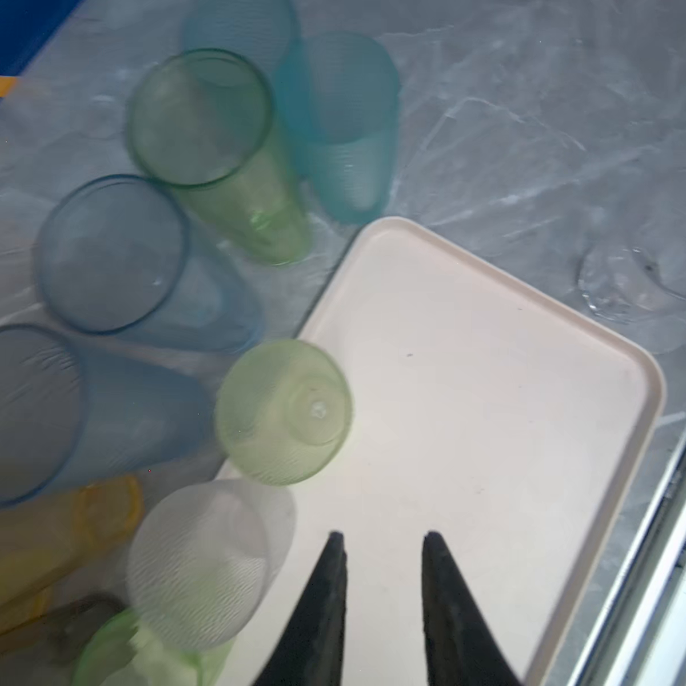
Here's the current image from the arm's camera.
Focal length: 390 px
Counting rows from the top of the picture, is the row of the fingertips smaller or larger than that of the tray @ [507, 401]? larger
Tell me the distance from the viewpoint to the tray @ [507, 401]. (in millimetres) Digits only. 309
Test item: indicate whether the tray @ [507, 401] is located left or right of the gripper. right
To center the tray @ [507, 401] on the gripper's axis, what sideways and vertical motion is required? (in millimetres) right 101 and down 94
